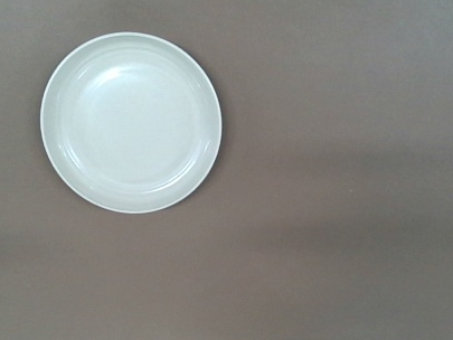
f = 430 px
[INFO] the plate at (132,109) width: 198 millimetres.
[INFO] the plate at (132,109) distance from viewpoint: 490 millimetres.
